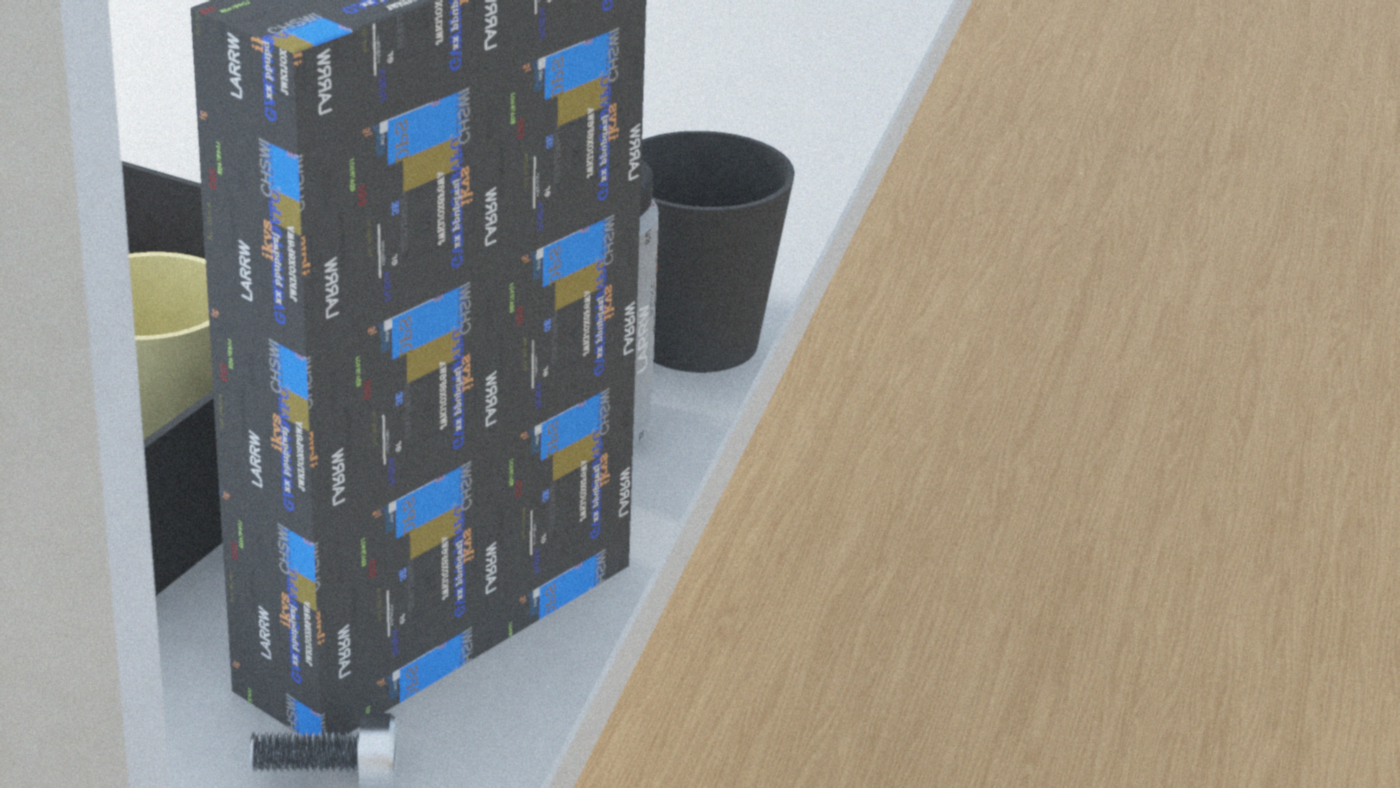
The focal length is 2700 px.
depth from camera for the surface at (684, 150)
(Unit: centimeters)
Answer: 136
Estimate how far from the lens the cup near (714, 244) is. (Unit: centimeters)
Answer: 129
Next: depth of the surface at (1094, 96) minus depth of the surface at (550, 438). (Unit: centimeters)
Answer: 201
In this picture, how far from the camera is the box near (415, 329) in centimeters?
Answer: 102
How far is the cup near (714, 244) located from the bolt near (334, 751) in centimeters?
Answer: 36
Which is farther out, the bolt near (334, 751) or the surface at (1169, 161)?
Answer: surface at (1169, 161)
